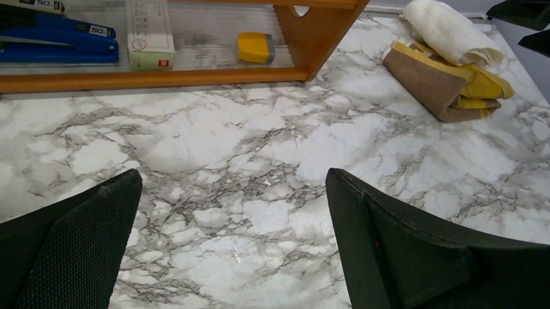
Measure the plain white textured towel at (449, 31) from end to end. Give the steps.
True size ≈ 16.6 cm
Edges: (412, 0), (482, 60)
Size in the image = √((482 − 412)² + (60 − 0)²) = 92 px
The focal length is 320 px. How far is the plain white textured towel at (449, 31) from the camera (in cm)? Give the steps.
Distance = focal length × true size / size in the image = 320 × 16.6 / 92 = 57.7 cm
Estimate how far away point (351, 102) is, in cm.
50.3
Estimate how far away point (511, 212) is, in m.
0.49
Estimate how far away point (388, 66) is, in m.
0.56
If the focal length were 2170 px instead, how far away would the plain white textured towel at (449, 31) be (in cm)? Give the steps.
Distance = focal length × true size / size in the image = 2170 × 16.6 / 92 = 391.5 cm
